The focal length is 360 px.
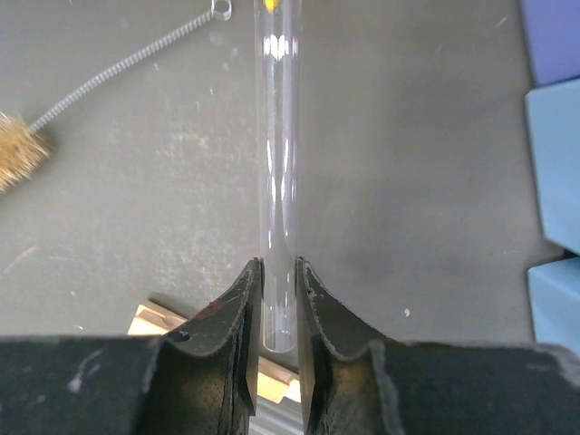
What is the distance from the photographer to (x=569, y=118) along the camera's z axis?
0.13 m

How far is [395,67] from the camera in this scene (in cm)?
16.1

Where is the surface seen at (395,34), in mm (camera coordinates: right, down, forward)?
(48, -83, 158)

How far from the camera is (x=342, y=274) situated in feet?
0.61

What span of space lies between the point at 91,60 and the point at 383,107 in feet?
0.47

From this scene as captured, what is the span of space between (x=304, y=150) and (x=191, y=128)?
0.186 ft

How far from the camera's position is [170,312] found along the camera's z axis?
0.20 meters

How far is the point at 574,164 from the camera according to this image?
13.8 centimetres

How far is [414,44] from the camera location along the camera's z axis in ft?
0.52

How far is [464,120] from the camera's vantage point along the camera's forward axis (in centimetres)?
16.4

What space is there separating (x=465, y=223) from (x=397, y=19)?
101 millimetres

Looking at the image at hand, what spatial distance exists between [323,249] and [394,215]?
0.130 feet

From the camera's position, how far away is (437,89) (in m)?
0.16

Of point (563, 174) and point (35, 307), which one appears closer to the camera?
point (563, 174)

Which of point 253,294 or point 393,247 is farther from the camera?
point 393,247

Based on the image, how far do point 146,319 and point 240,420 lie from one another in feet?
0.44

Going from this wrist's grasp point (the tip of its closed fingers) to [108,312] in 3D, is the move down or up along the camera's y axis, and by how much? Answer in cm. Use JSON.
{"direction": "down", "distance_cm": 3.2}

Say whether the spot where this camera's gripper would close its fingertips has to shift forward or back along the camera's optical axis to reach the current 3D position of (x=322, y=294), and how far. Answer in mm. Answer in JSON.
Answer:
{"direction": "back", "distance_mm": 45}

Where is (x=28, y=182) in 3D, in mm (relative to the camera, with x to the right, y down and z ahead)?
(-138, -20, 185)

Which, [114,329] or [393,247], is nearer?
[393,247]

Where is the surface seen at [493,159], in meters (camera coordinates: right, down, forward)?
(0.097, -0.029, 0.167)

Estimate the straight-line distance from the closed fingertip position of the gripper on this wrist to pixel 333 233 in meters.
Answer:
0.04

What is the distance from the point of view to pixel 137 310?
198 millimetres

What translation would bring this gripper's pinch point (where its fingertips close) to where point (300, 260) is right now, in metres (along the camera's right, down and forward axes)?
(0.008, -0.004, -0.007)

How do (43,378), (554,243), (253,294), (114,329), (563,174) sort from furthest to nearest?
(114,329), (554,243), (563,174), (253,294), (43,378)

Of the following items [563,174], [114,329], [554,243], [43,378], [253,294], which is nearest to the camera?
[43,378]

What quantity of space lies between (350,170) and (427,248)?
5.6cm
